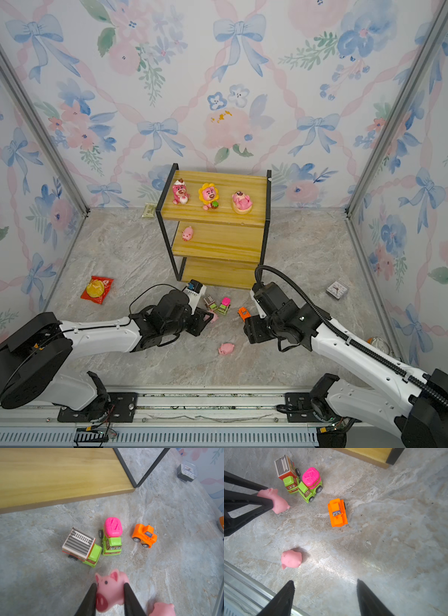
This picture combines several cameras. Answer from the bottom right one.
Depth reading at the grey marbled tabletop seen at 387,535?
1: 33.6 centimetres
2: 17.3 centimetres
2: 17.3 centimetres
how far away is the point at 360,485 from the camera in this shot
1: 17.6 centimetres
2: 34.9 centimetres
1: 17.6 centimetres
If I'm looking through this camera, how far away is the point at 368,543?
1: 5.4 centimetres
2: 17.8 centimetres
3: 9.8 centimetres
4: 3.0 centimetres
2: 17.8 centimetres
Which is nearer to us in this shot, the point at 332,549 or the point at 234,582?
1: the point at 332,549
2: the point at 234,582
1: the point at 332,549
